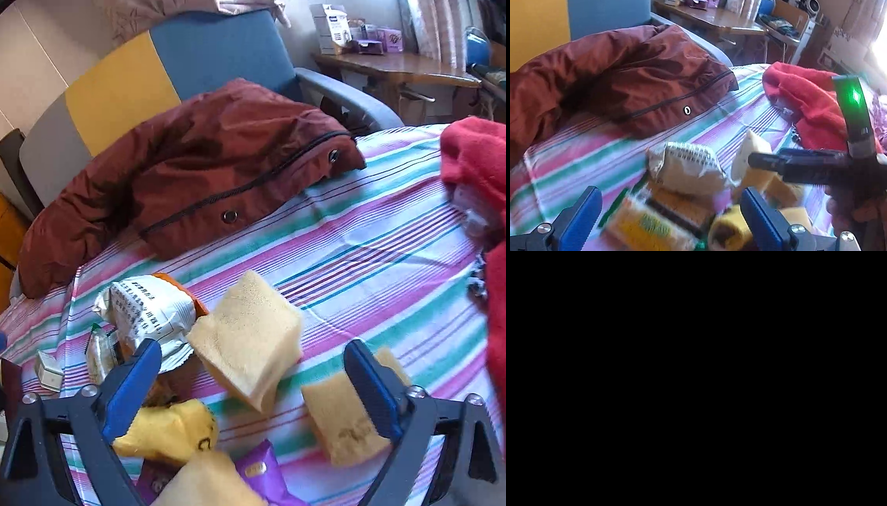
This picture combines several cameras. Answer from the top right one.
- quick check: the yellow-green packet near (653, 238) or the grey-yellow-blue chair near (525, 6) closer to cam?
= yellow-green packet
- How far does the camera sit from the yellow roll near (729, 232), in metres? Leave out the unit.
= 0.18
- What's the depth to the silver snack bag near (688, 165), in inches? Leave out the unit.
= 8
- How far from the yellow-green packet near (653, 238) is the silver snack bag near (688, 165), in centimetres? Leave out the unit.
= 9
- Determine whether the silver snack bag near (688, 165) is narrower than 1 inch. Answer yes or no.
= no
